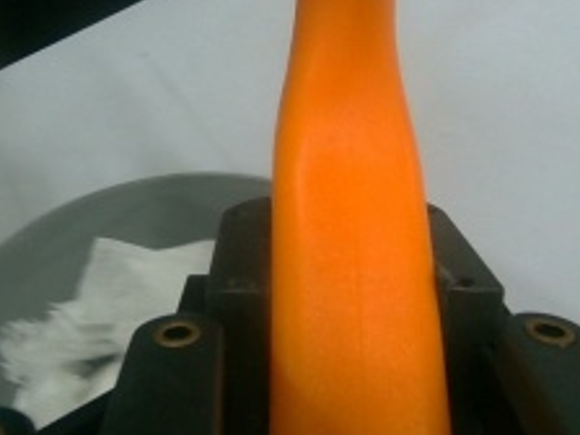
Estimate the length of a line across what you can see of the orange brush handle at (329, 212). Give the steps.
Real size ≈ 2.2 cm
Edges: (275, 214), (425, 210)
Size in pixels = √((425 − 275)² + (214 − 210)²) = 150 px
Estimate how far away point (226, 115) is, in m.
0.275
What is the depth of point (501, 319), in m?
0.077
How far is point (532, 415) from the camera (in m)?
0.060
